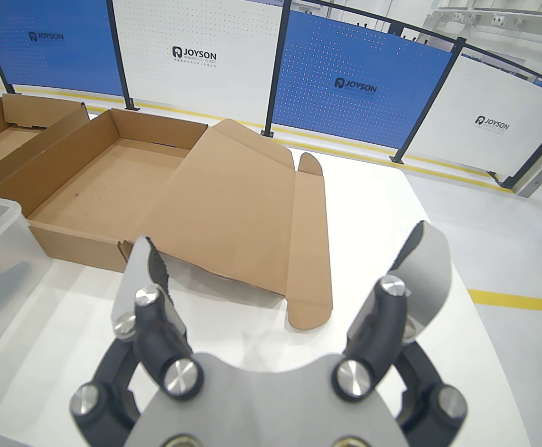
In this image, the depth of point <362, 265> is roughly 36.5 centimeters.
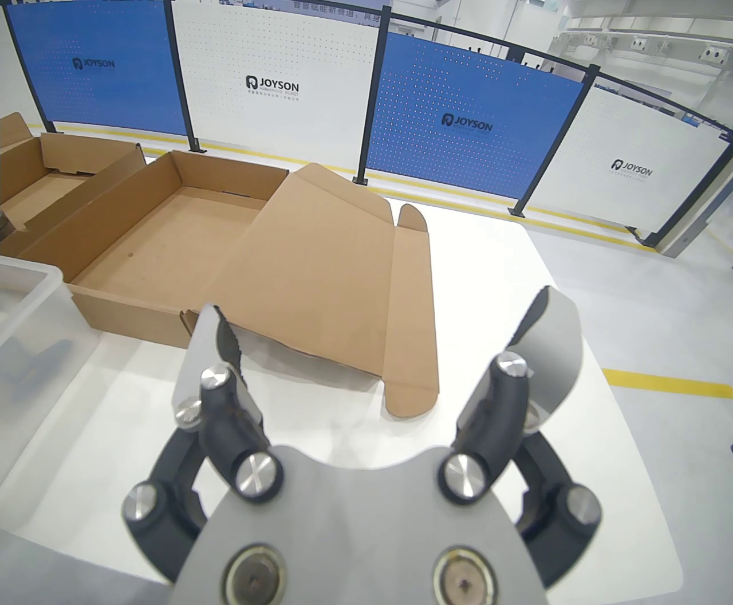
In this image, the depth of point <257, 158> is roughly 233.8 centimeters.
